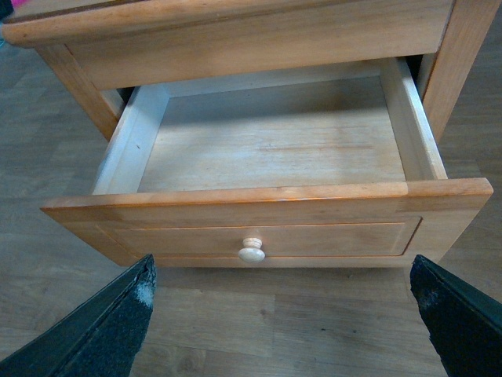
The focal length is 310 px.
Projected onto the approach axis, the distance from the fingertips to the drawer at <274, 148> comes to thirty-one centimetres.
